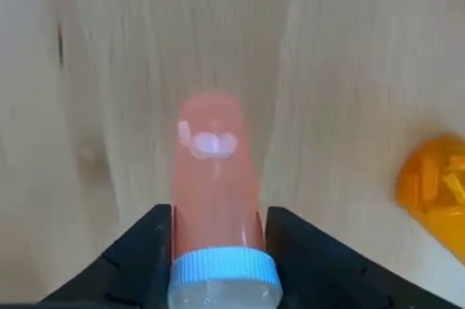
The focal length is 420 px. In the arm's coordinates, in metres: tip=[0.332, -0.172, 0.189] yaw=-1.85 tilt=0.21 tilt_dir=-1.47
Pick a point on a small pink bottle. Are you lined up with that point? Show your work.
Small pink bottle: pixel (216, 203)
Spot straight below the gripper: (220, 220)
Error right in the image: about -0.004 m
Error up in the image: about 0.009 m
Image right, in the arm's axes = (cos(yaw), sin(yaw)) = (cos(-1.85), sin(-1.85)) = (-0.276, -0.961)
Image up, in the arm's axes = (-sin(yaw), cos(yaw)) = (0.961, -0.276)
Move = error right * image right + error up * image up = -0.004 * (-0.276, -0.961) + 0.009 * (0.961, -0.276) = (0.010, 0.001) m
New position = tip + move = (0.332, -0.172) + (0.010, 0.001) = (0.342, -0.171) m
Length of the move = sqrt(0.010^2 + 0.001^2) = 0.010 m
Lined up (within 0.02 m)? 0.010 < 0.02, so yes
